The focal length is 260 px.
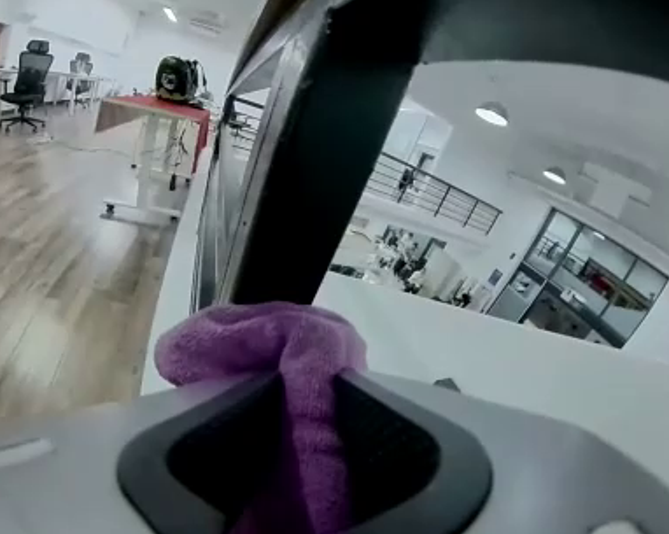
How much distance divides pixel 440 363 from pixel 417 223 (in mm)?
4366

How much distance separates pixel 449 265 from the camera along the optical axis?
26.117 ft

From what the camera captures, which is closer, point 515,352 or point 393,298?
point 515,352

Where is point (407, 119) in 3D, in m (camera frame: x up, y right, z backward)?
(3.693, 1.917, -6.036)

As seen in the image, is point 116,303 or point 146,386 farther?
point 116,303

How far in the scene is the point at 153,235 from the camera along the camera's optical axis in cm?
144.8

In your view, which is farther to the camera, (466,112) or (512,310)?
(512,310)

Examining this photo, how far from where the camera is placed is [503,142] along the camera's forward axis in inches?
212.35

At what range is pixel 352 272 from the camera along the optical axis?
243.52 inches

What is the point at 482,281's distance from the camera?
23.187 feet

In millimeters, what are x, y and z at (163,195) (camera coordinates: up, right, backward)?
(602, -1464, -1929)

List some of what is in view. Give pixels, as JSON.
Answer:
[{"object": "cloth", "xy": [267, 345]}]

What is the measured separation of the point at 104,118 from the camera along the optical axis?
105.9 cm

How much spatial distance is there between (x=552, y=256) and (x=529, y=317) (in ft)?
5.452

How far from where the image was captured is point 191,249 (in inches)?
52.50

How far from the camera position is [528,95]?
3807 mm

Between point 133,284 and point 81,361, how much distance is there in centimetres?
48.4

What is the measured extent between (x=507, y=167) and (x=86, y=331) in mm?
8027
